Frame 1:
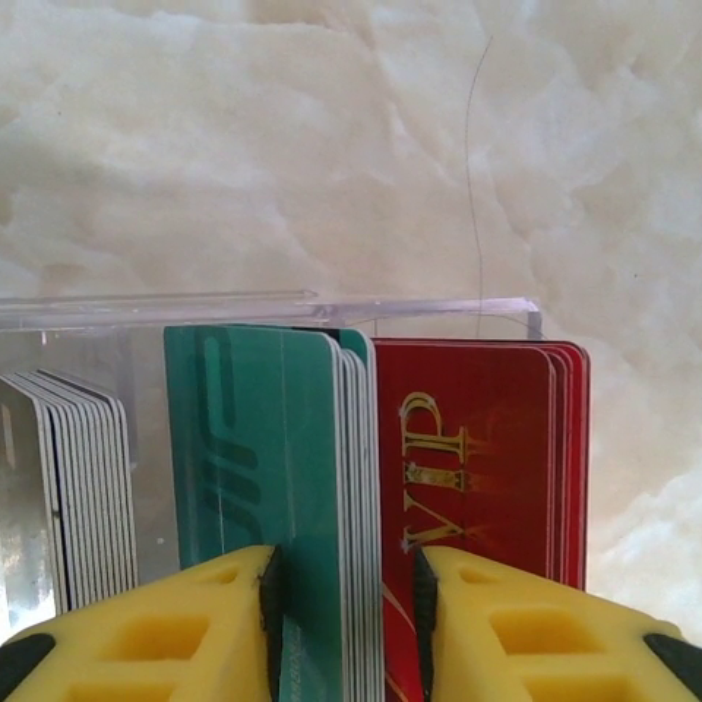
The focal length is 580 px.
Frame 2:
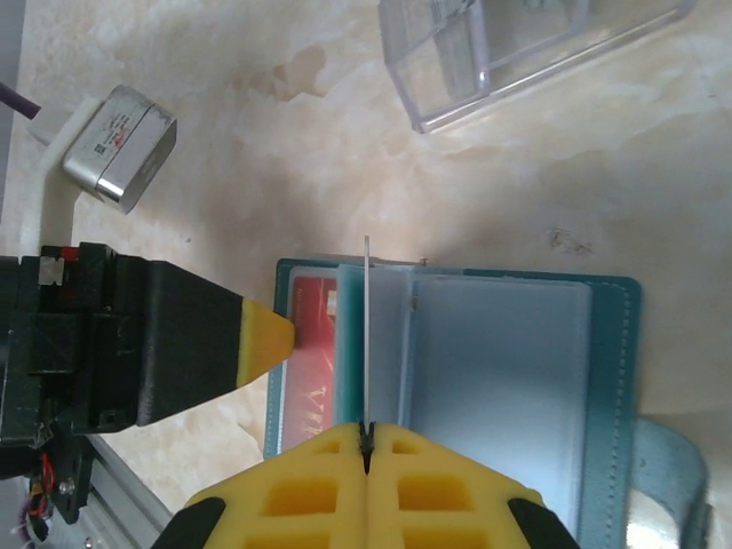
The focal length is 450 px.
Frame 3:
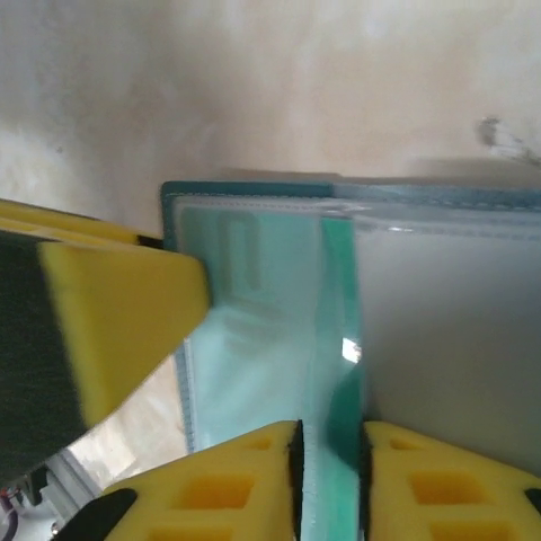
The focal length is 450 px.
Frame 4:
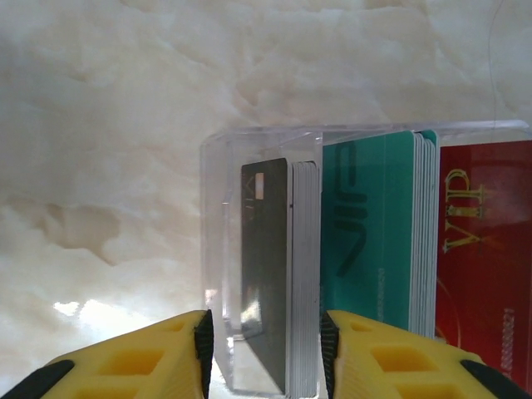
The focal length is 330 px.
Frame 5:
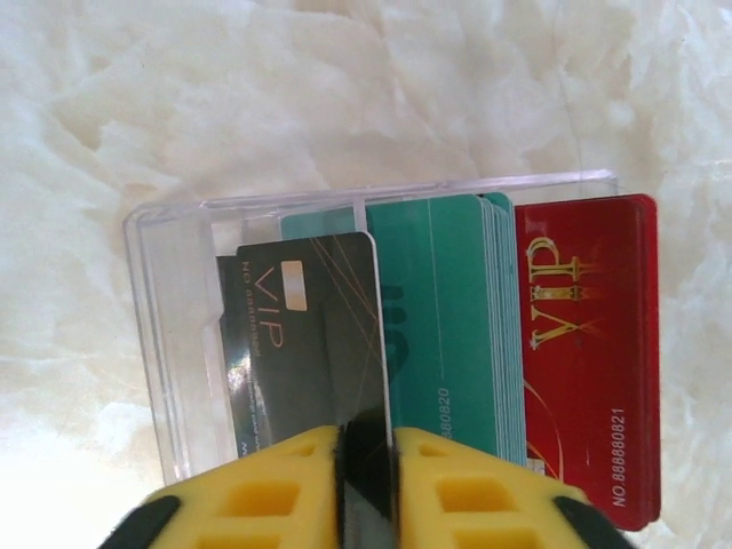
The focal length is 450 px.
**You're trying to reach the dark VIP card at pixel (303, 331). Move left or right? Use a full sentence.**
To center on the dark VIP card at pixel (303, 331), the arm must translate left.

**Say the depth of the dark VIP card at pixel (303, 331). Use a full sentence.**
The dark VIP card at pixel (303, 331) appears at a camera distance of 9.5 centimetres.

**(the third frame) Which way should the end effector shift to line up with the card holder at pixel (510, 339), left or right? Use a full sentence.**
Horizontally, the card holder at pixel (510, 339) is offset from the gripper to the right.

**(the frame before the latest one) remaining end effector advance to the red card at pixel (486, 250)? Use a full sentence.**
The approach depth from the fingertips to the red card at pixel (486, 250) is about 2.0 centimetres.

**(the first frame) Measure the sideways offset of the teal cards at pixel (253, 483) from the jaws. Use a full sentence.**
For the fingers to line up with the teal cards at pixel (253, 483), the hand should shift 1.7 centimetres to the left.

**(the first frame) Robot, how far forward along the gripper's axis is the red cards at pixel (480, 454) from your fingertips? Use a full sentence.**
The forward distance from the fingertips along the tool axis to the red cards at pixel (480, 454) is 1.0 centimetres.

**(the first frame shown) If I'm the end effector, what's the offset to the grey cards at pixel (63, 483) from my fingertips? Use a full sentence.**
The TCP reaches the grey cards at pixel (63, 483) after a tool-frame translation of 4.1 centimetres to the left, 2.1 centimetres up and 0.3 centimetres back.

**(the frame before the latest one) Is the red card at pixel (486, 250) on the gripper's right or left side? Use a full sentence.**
In the photo, the red card at pixel (486, 250) is found to the right of the gripper.

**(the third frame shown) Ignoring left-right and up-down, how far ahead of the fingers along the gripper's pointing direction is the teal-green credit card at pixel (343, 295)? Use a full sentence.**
For the fingertips to be even with the teal-green credit card at pixel (343, 295), the arm must advance 0.7 centimetres.

